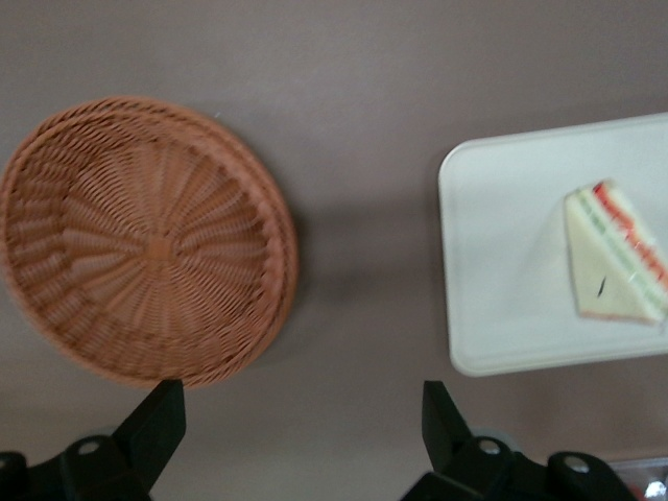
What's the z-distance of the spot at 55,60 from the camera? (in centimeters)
39.1
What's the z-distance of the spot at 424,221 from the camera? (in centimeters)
43.4
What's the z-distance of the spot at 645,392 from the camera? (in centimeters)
49.2
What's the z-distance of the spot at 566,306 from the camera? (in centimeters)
46.0
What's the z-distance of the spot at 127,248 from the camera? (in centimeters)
43.4
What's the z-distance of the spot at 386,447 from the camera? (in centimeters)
51.5
